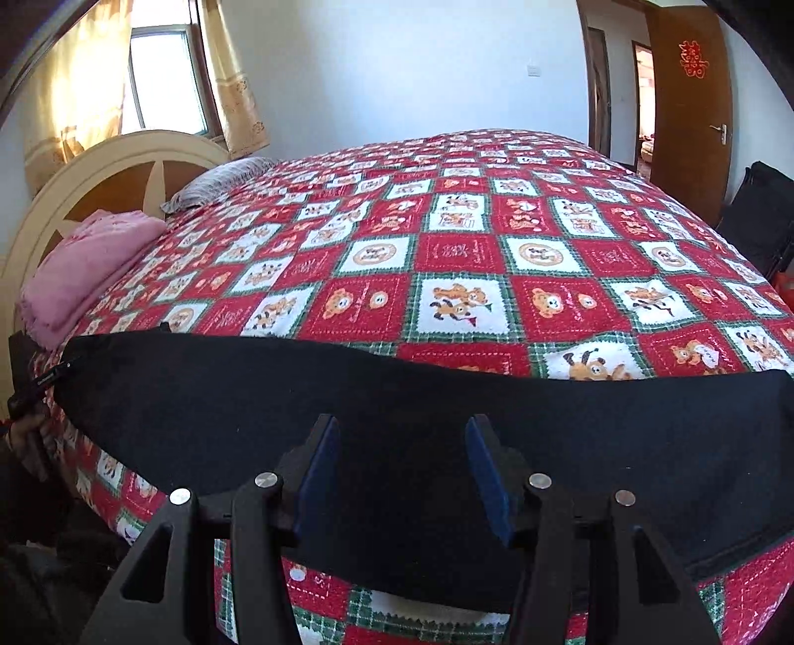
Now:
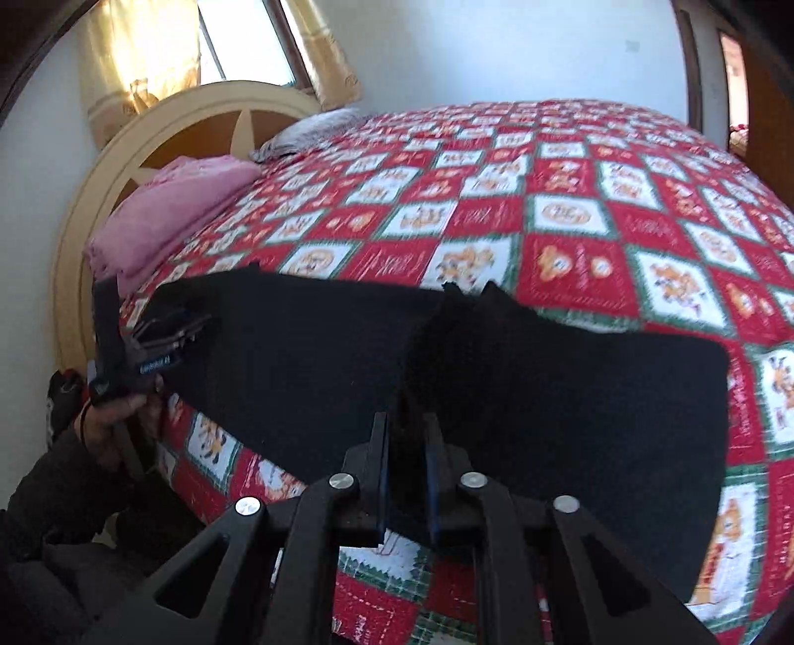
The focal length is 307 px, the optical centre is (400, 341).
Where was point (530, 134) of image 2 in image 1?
[389, 176]
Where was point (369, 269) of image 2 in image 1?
[213, 323]
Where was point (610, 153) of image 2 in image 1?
[457, 183]
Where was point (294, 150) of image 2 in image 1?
[198, 202]
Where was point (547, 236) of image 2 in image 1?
[345, 279]
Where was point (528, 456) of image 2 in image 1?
[264, 451]
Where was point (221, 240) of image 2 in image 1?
[125, 297]
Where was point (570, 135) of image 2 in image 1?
[426, 172]
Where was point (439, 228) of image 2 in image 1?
[270, 283]
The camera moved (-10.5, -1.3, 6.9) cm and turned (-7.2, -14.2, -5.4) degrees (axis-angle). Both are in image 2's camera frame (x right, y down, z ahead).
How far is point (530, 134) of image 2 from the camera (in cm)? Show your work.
In image 1: (389, 176)
Lens distortion: too large to triangulate
Depth ≈ 47.5 cm
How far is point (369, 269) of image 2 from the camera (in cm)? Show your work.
In image 1: (213, 323)
Lens distortion: too large to triangulate
Depth ≈ 28.6 cm
